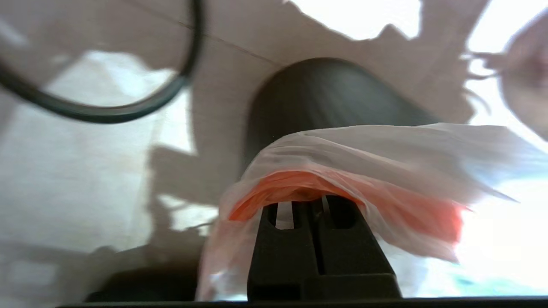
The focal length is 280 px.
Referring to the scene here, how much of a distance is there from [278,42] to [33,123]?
13.37 inches

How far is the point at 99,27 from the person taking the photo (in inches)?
12.93

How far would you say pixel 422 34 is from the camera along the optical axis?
1.183 feet

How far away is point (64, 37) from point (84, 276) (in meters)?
0.43

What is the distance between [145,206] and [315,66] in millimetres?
340

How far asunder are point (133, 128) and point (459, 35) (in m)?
0.46

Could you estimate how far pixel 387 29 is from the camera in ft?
1.16

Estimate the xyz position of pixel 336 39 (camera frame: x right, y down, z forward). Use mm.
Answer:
(82, -150, 352)

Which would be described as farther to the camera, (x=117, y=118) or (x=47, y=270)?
(x=47, y=270)

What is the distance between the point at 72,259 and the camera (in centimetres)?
49.5

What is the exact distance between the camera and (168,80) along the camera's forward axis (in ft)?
1.20

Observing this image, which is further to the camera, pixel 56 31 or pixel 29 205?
pixel 29 205

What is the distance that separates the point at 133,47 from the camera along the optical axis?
1.129 ft

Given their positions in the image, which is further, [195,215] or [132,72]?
[195,215]

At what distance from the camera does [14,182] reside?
0.41 m

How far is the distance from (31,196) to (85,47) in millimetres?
248

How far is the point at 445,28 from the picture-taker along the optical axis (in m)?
0.36

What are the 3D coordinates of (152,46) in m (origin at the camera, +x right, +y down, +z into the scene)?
(-0.149, -0.138, 0.345)

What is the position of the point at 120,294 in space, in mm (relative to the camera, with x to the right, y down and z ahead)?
(-265, 239, 485)

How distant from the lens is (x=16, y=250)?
472 millimetres

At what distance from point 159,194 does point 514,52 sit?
0.56 metres
